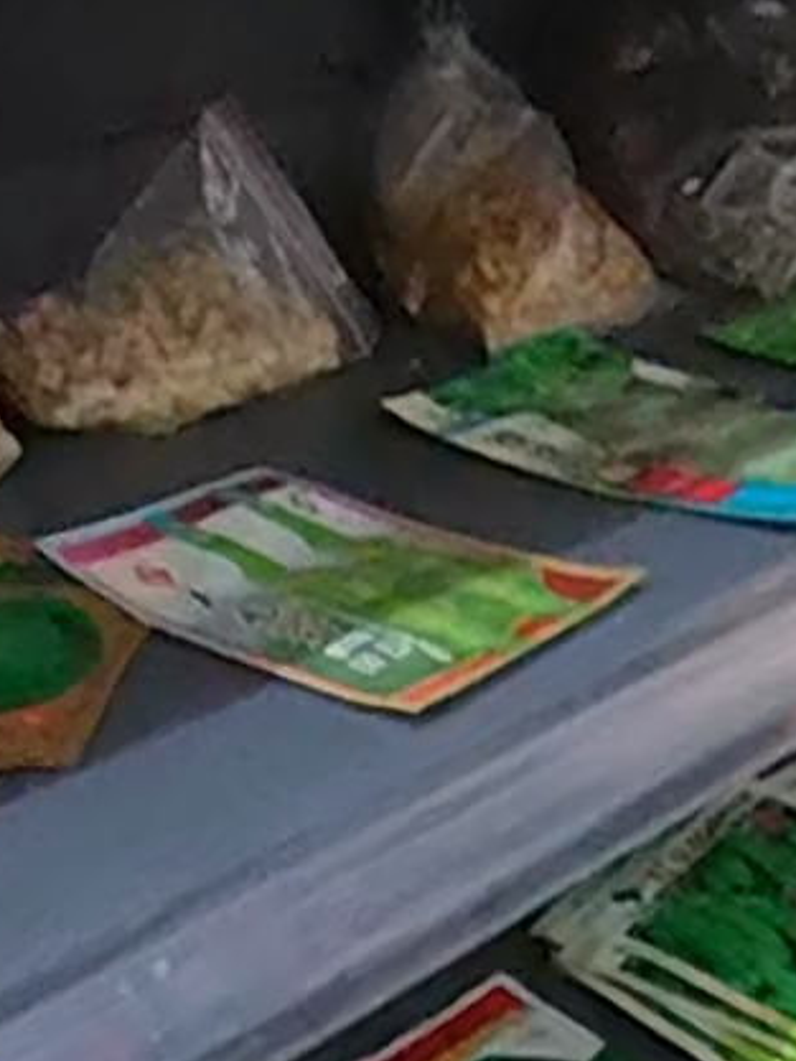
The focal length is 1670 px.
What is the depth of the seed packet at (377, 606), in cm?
57.6
